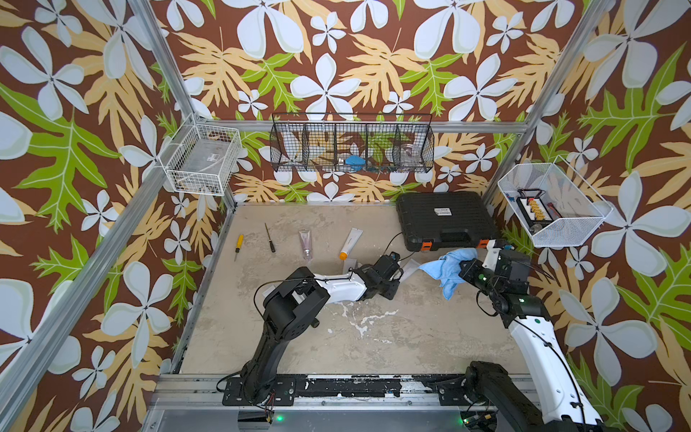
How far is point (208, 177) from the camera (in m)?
0.773
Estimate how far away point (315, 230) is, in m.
1.139
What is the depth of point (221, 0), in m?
0.696
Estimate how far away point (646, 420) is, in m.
0.578
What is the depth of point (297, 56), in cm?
79.2
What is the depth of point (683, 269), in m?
0.512
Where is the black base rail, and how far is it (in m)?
(451, 389), 0.757 m
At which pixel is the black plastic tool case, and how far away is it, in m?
(433, 220), 1.102 m
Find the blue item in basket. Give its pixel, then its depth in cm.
(356, 162), 96.3 cm
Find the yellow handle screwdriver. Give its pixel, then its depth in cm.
(240, 238), 109.5 cm
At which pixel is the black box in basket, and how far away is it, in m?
(532, 207), 0.846 m
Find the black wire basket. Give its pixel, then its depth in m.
(306, 143), 0.994 m
